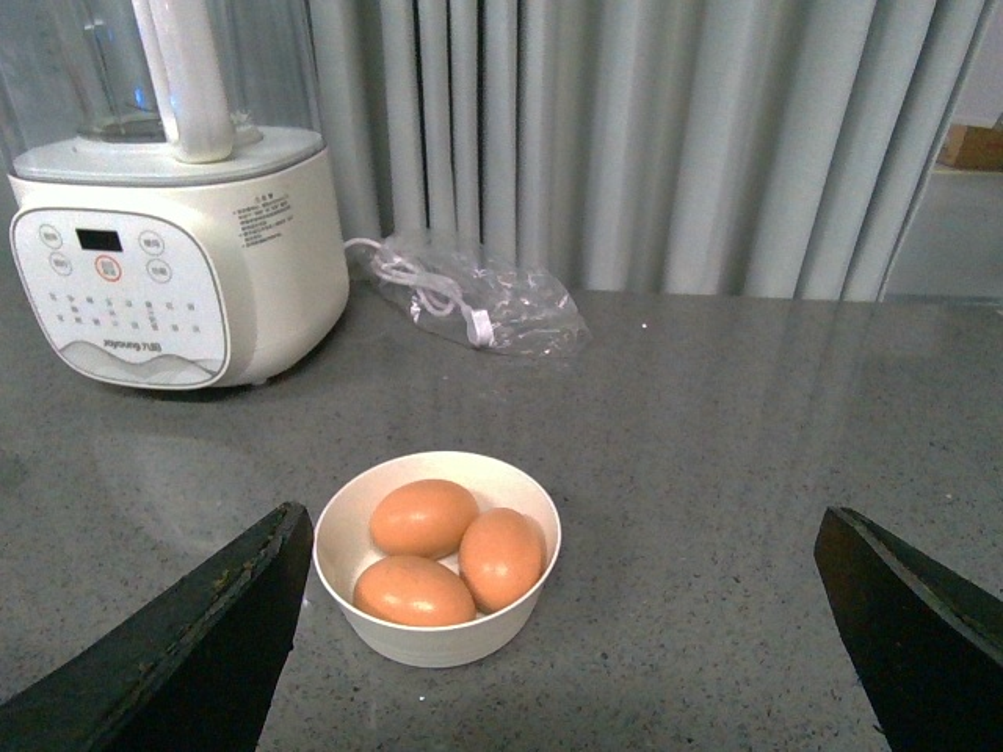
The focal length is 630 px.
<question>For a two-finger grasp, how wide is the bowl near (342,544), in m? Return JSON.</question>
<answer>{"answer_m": 0.12}</answer>
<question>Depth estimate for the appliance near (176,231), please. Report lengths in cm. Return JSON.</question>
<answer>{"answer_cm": 40}</answer>
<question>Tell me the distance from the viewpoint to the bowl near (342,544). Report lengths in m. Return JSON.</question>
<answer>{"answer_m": 0.32}</answer>
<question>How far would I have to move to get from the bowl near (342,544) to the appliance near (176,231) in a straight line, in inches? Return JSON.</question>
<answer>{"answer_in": 9}</answer>
